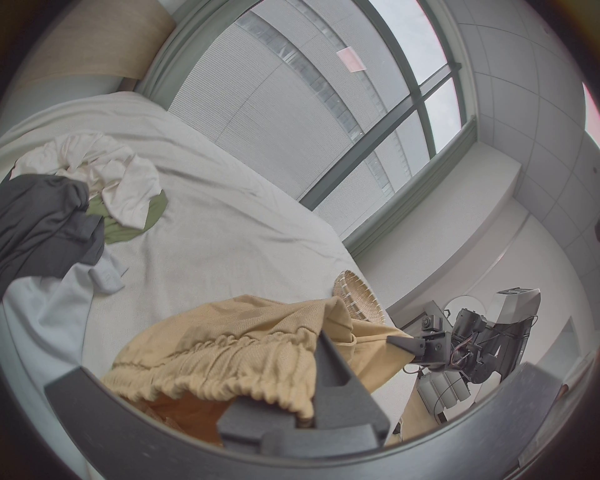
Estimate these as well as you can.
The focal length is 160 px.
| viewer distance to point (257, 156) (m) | 1.13 |
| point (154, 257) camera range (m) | 0.21 |
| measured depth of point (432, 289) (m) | 1.84 |
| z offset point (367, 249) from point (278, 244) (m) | 1.45 |
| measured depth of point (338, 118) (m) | 1.12 |
